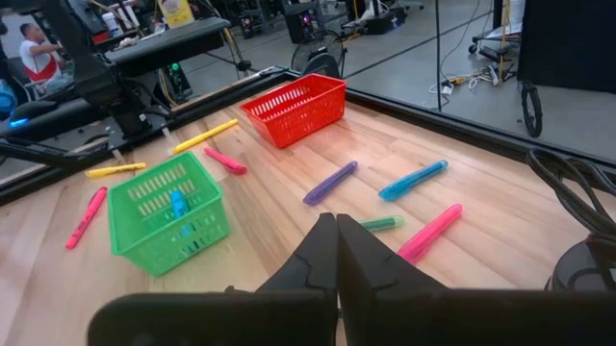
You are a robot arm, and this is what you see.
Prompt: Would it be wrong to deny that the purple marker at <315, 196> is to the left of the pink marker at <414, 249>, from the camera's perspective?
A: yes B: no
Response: A

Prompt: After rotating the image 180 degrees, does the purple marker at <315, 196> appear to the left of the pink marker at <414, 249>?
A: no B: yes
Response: A

